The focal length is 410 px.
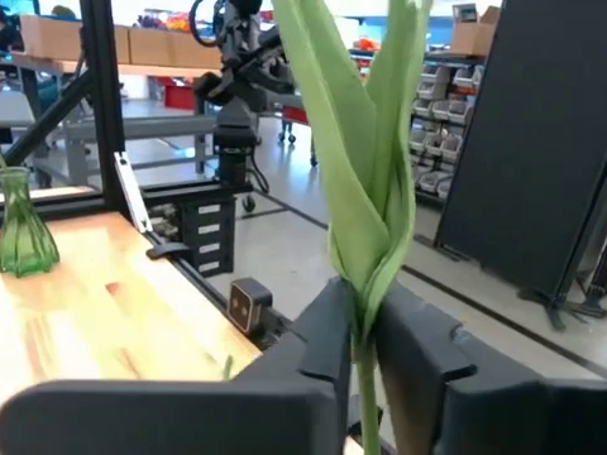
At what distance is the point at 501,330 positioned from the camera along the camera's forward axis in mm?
1997

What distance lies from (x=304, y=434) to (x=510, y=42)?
2.854 meters

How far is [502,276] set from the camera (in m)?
2.502

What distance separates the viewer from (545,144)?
7.285 ft

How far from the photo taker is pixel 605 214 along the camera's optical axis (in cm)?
216.2

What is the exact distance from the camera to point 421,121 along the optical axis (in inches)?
138.49

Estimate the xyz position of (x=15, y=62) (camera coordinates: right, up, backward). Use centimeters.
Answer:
(-168.4, 96.8, -247.7)

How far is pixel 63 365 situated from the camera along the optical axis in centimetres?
39.3

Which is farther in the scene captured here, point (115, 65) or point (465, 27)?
point (465, 27)

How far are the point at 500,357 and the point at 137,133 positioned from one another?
2711 millimetres

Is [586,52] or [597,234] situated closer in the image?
[586,52]

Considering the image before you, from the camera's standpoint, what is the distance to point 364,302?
0.096m

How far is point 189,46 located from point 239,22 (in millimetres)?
2210

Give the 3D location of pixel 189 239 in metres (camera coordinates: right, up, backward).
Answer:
(-0.237, -0.025, -0.865)

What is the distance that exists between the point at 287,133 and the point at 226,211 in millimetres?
4656

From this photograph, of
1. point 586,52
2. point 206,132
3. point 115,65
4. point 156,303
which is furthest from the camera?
point 206,132

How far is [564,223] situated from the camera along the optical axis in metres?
2.172
